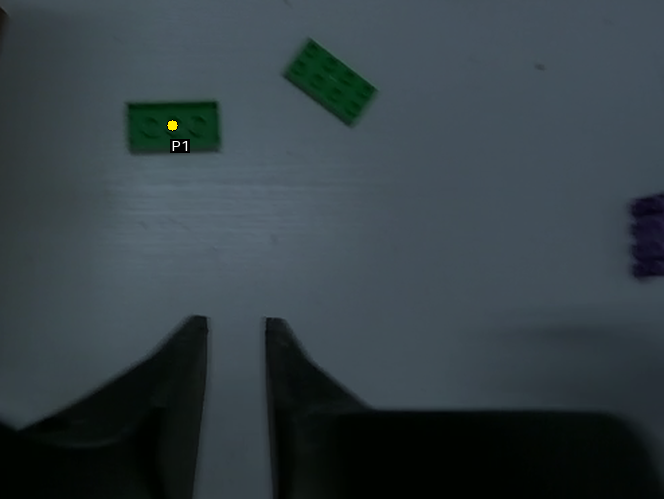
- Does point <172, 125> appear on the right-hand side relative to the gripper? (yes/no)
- no
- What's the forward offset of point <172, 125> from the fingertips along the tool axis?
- 226 millimetres
